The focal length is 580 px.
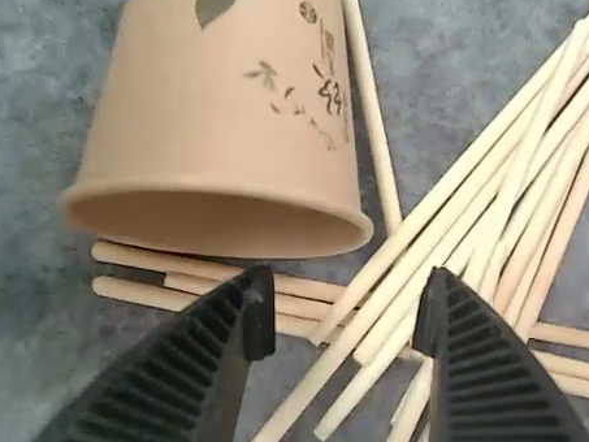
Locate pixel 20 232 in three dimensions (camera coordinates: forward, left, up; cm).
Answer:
(17.3, 7.9, -0.3)

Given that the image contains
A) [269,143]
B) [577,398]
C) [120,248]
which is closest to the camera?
[269,143]

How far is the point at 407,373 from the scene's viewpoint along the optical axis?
18.9 centimetres

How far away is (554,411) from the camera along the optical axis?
89 millimetres

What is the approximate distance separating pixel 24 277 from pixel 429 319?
0.385 feet

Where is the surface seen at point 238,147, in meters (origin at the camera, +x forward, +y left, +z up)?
(0.114, 0.011, 0.014)

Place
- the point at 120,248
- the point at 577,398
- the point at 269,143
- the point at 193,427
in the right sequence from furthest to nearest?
the point at 577,398 > the point at 120,248 > the point at 269,143 > the point at 193,427

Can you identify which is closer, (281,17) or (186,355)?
(186,355)

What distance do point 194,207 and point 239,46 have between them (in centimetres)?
6.4

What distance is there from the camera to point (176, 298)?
17.4 cm

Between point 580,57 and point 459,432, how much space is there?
0.173 m

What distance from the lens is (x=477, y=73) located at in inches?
8.19

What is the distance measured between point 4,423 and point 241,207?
0.087 m

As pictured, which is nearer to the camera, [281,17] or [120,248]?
[281,17]

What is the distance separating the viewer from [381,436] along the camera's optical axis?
185mm

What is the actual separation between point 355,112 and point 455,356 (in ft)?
0.375

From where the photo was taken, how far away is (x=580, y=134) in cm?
20.7

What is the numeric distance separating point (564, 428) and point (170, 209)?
0.118m

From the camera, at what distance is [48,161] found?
0.580ft

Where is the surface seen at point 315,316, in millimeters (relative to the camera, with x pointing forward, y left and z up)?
(181, -6, -29)

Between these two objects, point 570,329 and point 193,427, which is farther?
point 570,329

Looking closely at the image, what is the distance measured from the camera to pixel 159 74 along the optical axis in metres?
0.124

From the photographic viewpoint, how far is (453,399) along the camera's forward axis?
0.093m
